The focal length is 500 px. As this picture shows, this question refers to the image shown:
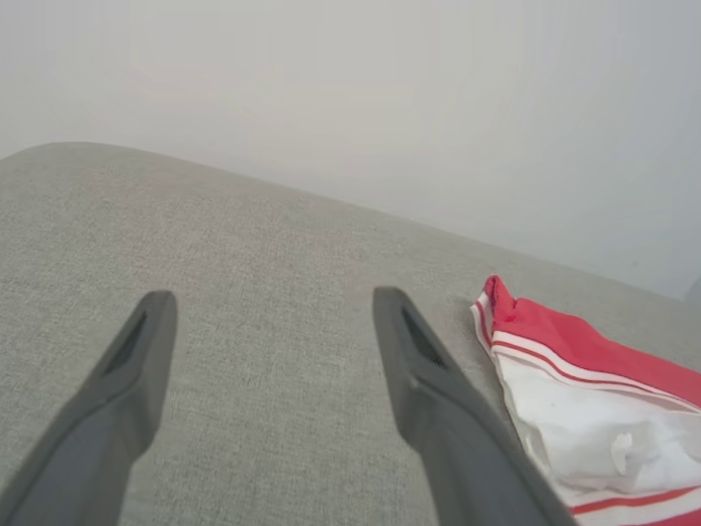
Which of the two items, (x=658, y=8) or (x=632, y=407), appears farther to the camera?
(x=658, y=8)

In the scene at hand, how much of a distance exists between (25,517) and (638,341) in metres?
0.41

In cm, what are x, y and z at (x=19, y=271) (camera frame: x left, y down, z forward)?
(19.9, 0.6, 27.5)

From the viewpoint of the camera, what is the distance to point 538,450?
0.875 feet

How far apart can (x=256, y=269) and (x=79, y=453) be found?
10.70 inches

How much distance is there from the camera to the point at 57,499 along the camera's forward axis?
6.1cm

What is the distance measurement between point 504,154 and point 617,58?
0.17 meters

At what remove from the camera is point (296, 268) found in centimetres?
34.8

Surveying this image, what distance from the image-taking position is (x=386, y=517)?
22.6cm

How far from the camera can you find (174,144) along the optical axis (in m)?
0.68

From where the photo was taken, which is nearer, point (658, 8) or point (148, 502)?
point (148, 502)

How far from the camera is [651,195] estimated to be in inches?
27.83

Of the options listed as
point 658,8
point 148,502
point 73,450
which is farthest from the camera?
point 658,8

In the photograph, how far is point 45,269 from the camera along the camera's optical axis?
28.2 cm

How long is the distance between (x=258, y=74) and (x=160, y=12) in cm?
14.7

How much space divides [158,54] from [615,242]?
687mm

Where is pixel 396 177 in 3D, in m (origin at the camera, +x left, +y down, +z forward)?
(-0.062, -0.120, 0.700)

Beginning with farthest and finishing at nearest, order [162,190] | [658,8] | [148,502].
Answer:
[658,8], [162,190], [148,502]

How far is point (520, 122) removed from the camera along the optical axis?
654mm

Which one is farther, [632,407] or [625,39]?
[625,39]

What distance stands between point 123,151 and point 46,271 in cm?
20.5

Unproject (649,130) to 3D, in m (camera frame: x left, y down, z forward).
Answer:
(-0.375, -0.167, 0.656)

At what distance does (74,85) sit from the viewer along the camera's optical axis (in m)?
0.63
